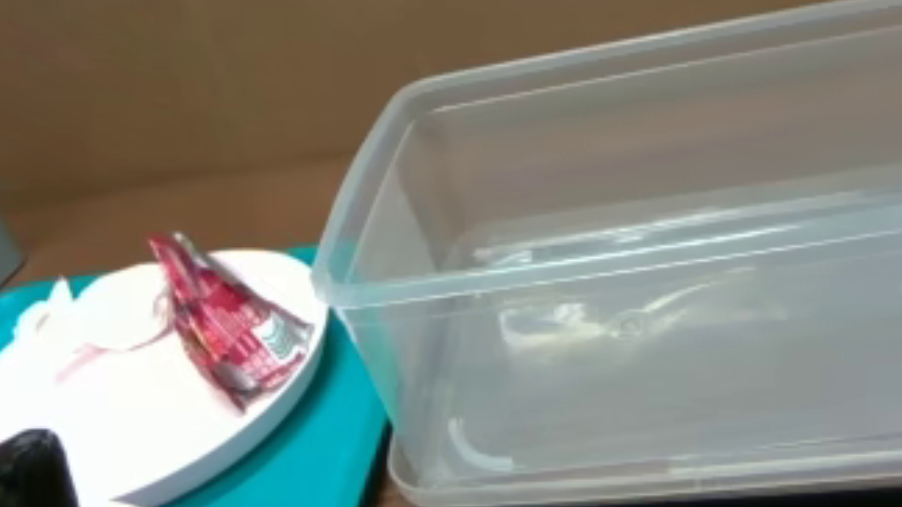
**If the gripper wants to steer clear of the red wrapper near (246, 338), which way should it move laterally?**
right

**After the gripper moves 9 inches in its pointing direction, are the fingertips beyond the point level with the red wrapper near (246, 338)?**
nope

